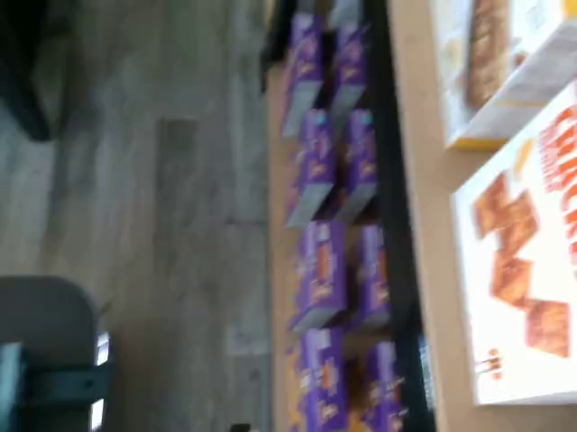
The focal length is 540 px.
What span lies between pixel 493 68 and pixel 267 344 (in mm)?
806

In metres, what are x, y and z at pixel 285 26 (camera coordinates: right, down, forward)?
(-0.022, -0.401, 1.098)

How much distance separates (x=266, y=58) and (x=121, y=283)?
57.9cm

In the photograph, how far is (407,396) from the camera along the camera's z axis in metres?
0.376

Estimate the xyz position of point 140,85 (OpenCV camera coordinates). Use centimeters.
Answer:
(-34.8, -31.4, 122.0)

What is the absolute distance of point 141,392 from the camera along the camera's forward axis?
980 mm

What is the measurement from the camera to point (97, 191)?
1.108m

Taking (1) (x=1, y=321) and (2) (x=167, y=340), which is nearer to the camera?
(1) (x=1, y=321)

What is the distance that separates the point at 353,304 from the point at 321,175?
22.9cm

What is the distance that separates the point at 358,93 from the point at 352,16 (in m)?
0.171

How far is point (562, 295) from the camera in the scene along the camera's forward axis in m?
0.260

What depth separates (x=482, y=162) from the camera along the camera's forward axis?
0.398 meters

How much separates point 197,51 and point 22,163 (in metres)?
0.464

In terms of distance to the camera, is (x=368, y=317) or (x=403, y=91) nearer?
(x=403, y=91)

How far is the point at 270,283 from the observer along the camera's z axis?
1.096 m

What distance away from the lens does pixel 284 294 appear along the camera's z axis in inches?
40.30

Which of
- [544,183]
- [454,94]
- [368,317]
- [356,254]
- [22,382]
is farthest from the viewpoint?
[356,254]

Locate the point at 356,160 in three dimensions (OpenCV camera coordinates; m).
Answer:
(0.105, -0.113, 0.942)

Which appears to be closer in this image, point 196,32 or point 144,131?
point 144,131

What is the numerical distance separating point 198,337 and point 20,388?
453mm

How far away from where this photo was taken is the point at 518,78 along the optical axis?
321 millimetres

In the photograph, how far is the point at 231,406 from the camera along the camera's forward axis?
1.001 metres

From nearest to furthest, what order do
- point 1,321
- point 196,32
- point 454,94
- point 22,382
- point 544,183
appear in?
point 544,183 → point 454,94 → point 22,382 → point 1,321 → point 196,32
